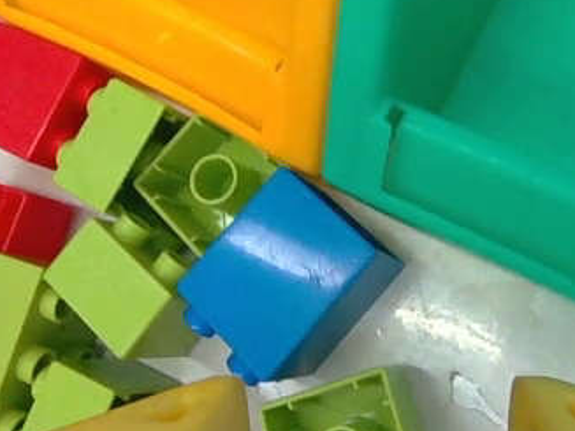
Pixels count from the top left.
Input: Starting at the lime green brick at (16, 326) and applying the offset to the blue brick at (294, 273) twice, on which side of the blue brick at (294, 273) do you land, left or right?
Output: Right.
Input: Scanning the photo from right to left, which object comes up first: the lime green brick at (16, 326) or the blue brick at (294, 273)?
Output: The blue brick.
